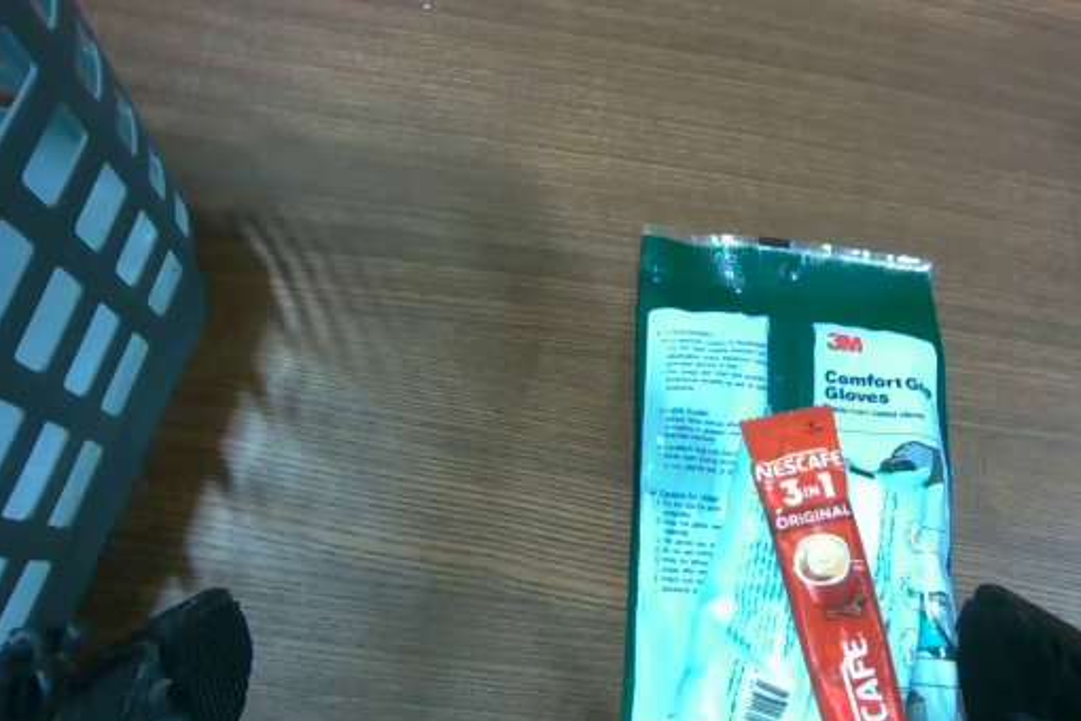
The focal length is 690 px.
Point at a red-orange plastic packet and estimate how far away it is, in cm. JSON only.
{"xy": [791, 437], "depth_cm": 23.8}
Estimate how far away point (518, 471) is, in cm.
27.7
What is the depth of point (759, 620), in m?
0.231
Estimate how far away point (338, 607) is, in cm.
25.3
